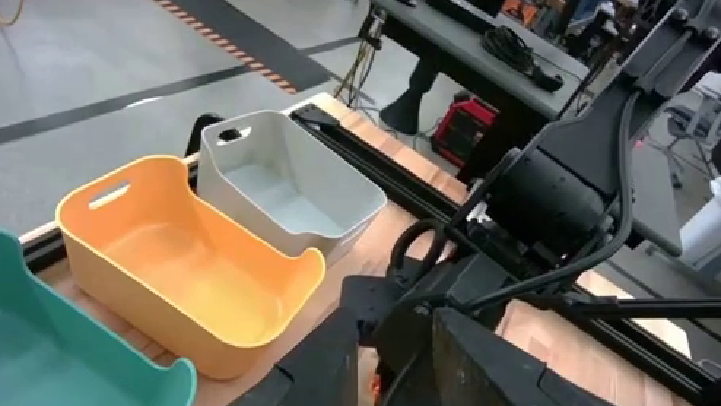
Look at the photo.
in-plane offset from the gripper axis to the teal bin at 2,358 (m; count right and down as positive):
-0.269, 0.139
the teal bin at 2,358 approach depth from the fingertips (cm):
19.6
